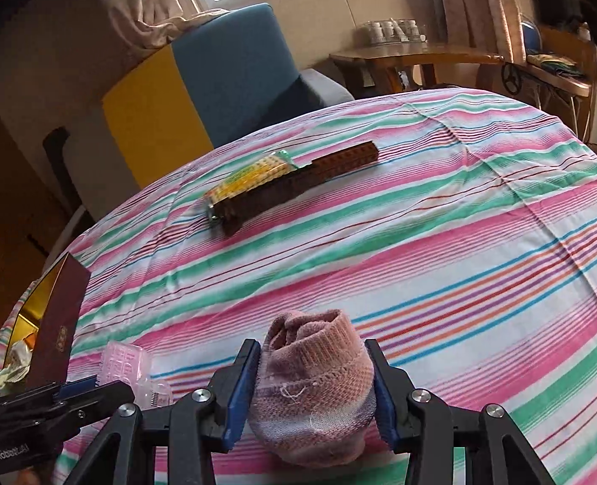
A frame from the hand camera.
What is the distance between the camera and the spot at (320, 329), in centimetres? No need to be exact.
Roughly 8 centimetres.
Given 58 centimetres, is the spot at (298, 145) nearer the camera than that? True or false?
true
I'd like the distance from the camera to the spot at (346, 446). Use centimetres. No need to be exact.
It's about 7 centimetres away.
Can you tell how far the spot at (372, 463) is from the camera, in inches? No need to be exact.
It's 3 inches away.
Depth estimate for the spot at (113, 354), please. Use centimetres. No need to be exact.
The spot at (113, 354) sits about 14 centimetres away.
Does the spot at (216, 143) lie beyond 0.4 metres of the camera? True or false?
true
